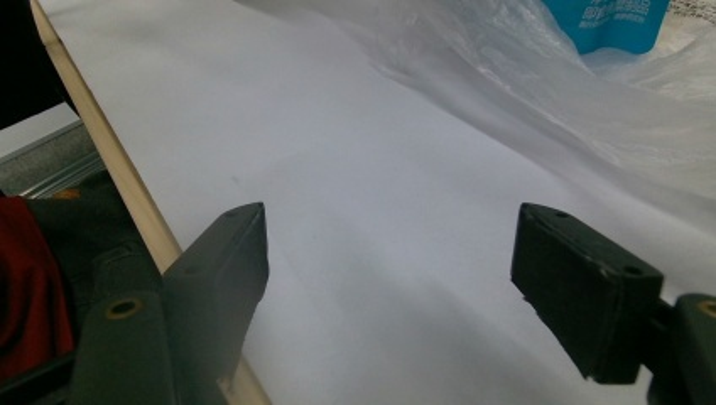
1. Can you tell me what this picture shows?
Two dark gripper jaws are held over a white surface with a wooden edge, with crumpled clear plastic and part of a blue item at the upper right.
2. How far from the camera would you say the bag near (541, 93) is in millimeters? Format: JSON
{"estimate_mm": 196}
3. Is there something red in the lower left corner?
Yes, there is
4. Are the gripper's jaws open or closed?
Open
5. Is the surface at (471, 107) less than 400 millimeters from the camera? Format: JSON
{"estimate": true}
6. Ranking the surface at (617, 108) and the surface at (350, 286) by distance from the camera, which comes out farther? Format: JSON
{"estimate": "surface at (617, 108)"}
